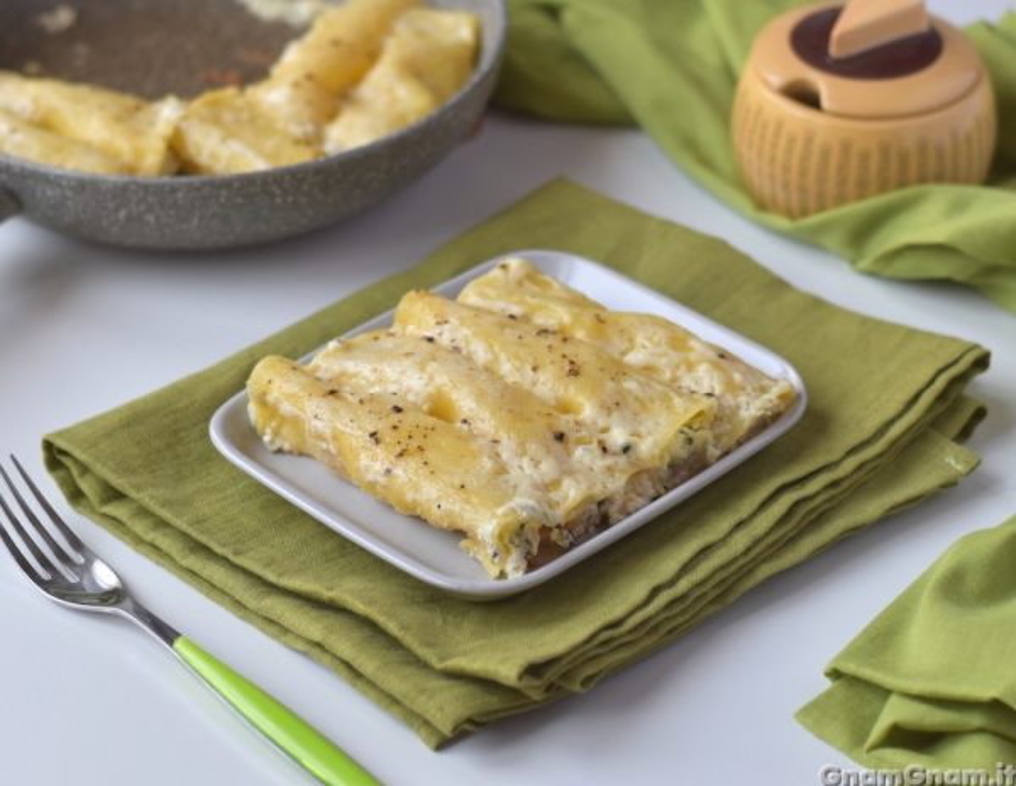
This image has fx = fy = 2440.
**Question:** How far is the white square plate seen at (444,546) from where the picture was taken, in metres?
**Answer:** Roughly 0.824 metres.

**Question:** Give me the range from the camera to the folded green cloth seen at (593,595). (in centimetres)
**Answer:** Roughly 80.6 centimetres.

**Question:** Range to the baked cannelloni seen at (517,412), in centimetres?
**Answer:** Roughly 83.7 centimetres.

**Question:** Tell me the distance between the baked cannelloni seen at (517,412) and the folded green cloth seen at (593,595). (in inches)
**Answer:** Roughly 2.8 inches.

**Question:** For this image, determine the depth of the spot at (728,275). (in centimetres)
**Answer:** Roughly 97.8 centimetres.

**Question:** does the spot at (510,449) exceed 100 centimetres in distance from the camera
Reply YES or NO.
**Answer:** NO.

